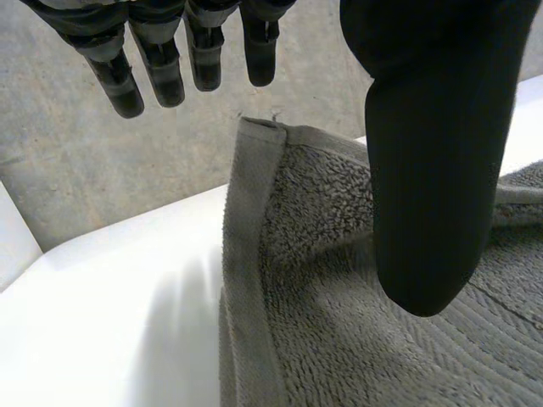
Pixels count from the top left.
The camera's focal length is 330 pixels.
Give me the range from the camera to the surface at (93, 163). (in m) approximately 0.504 m
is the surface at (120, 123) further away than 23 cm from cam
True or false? true
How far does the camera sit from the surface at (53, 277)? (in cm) approximately 37.7 cm
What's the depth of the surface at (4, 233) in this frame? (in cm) approximately 43.4 cm
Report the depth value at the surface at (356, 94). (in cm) approximately 57.2 cm
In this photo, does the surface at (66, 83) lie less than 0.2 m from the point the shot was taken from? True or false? false
